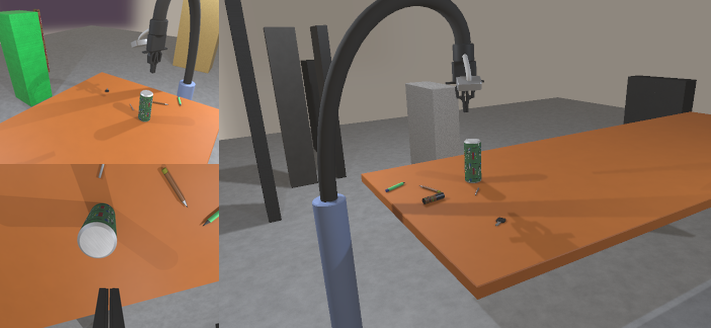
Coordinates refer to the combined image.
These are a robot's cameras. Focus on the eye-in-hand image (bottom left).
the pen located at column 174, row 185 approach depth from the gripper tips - 0.21 m
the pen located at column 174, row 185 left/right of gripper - right
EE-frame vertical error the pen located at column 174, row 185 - 0.06 m up
